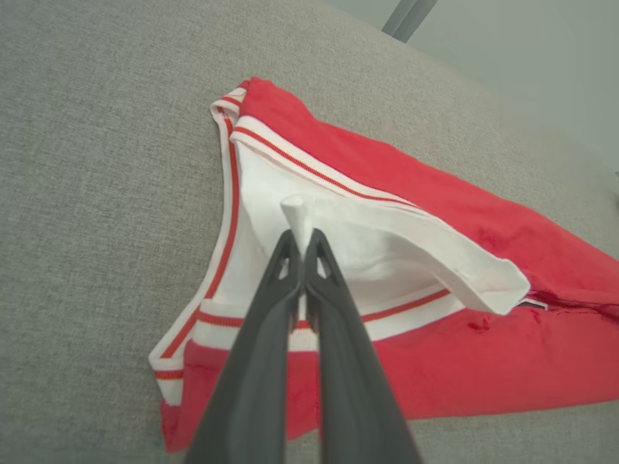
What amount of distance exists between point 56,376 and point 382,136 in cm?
23.5

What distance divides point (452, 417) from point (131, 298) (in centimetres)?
18.0

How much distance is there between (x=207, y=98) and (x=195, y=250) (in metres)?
0.096

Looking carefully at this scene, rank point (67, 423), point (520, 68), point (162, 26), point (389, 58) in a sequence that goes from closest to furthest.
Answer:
1. point (67, 423)
2. point (162, 26)
3. point (389, 58)
4. point (520, 68)

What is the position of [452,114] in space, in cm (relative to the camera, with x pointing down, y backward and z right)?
(-11.8, -31.6, 14.3)

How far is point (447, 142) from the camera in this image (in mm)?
284

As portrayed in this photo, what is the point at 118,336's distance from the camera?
0.119m

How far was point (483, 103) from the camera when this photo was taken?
0.375 metres

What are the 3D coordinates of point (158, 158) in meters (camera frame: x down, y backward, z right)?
(-0.037, -0.152, -0.075)

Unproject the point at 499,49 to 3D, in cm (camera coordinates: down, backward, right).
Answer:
(-40.2, -68.8, 41.8)

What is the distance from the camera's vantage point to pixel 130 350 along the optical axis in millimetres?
119

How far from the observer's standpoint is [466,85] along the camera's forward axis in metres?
0.381

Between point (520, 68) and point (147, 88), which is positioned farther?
point (520, 68)

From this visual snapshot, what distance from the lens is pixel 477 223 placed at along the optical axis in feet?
0.796

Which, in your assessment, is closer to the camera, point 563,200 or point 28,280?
point 28,280

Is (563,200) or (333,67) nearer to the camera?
(333,67)

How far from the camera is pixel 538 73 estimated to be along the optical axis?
73.5cm

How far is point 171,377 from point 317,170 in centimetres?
12.7

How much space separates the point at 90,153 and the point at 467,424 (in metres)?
0.244

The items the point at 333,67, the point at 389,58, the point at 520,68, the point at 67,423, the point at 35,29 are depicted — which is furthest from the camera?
the point at 520,68

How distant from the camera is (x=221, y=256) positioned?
14.7cm

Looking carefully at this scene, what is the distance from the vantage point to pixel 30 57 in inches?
5.66

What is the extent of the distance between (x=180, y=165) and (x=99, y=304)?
74 millimetres
